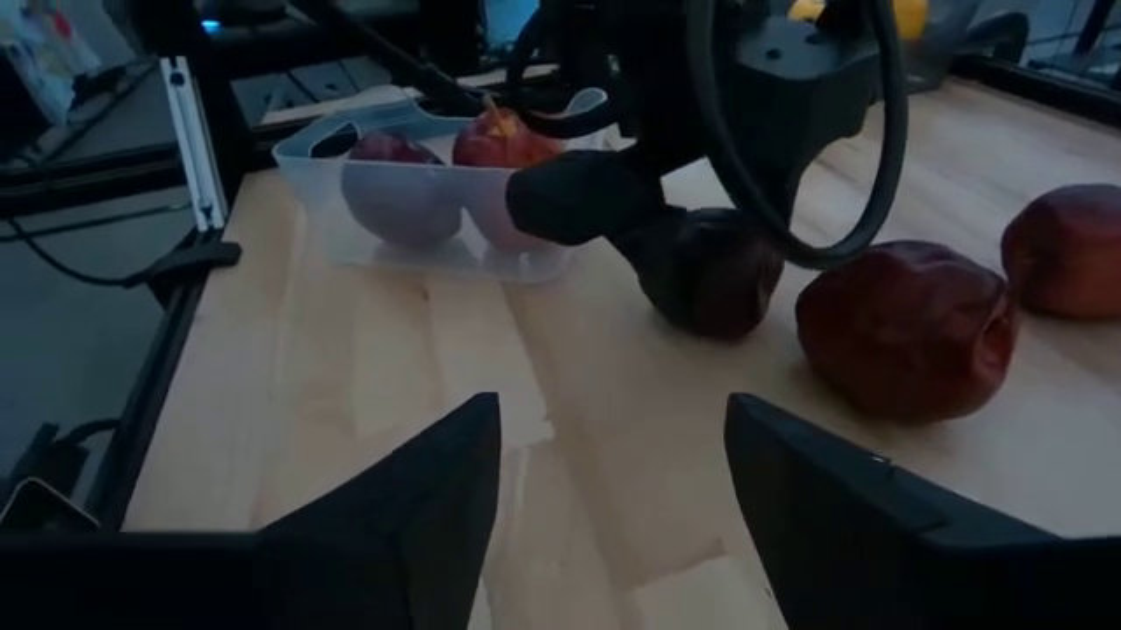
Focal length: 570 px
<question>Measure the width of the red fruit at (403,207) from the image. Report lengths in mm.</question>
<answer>77 mm</answer>
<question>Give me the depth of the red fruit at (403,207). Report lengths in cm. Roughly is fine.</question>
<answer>35 cm</answer>
